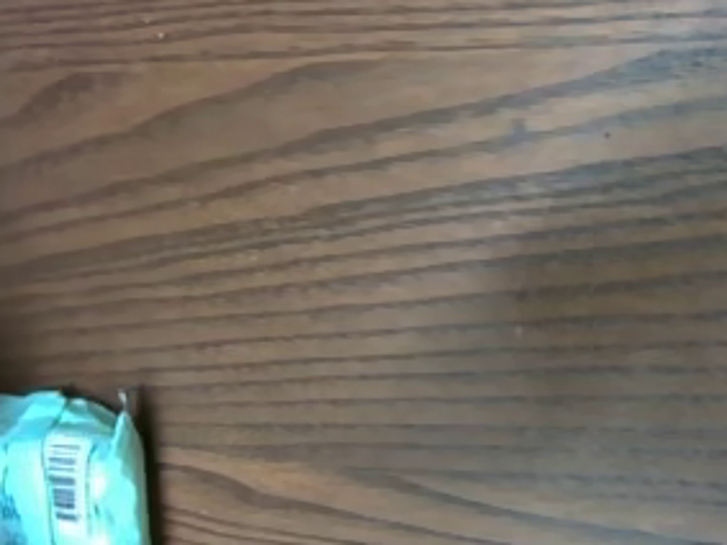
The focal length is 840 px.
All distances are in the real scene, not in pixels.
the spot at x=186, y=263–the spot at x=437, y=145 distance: 90 mm
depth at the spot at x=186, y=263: 270 mm
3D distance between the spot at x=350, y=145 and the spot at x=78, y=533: 144 mm
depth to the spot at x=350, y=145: 241 mm
